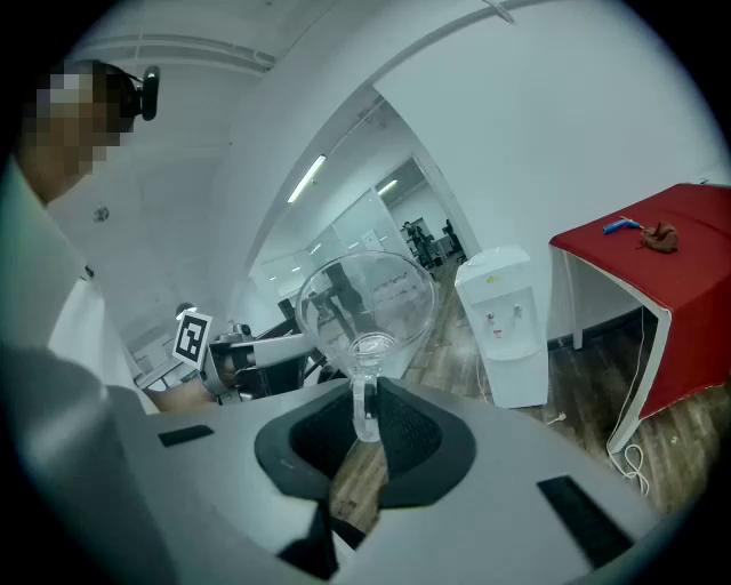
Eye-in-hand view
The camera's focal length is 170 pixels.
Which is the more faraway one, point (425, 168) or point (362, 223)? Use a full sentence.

Out of point (425, 168) and point (362, 223), the one further from the camera is point (362, 223).

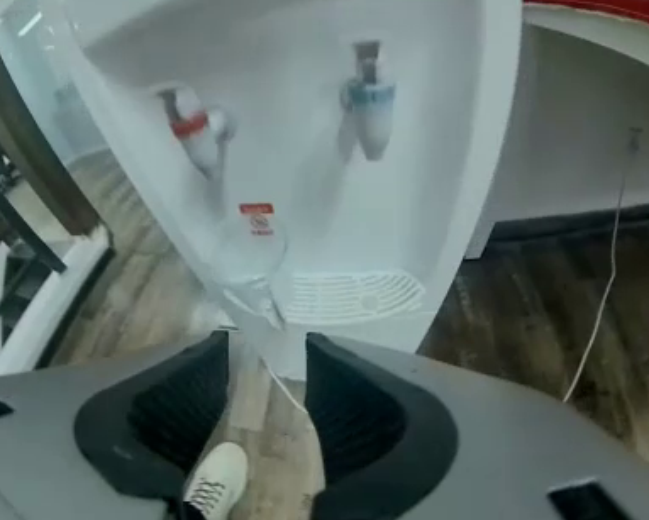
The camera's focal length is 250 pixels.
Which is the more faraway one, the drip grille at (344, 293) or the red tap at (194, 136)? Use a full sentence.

Out of the drip grille at (344, 293) and the red tap at (194, 136), the one further from the camera is the drip grille.

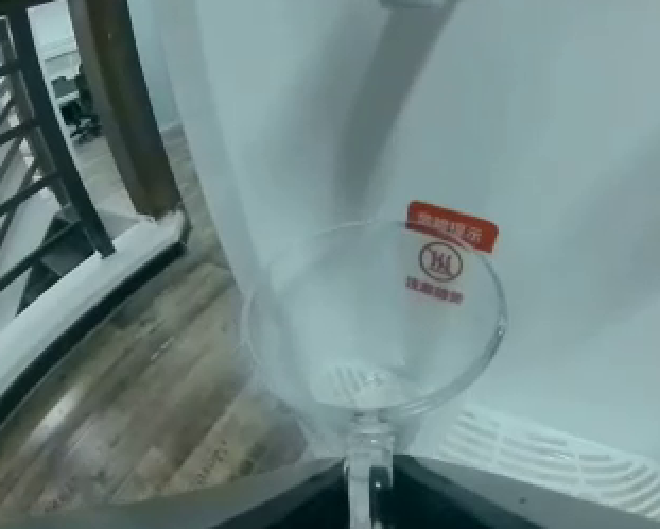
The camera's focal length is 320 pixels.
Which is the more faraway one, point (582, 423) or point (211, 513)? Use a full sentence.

Out of point (582, 423) and point (211, 513), the one further from the camera is point (582, 423).

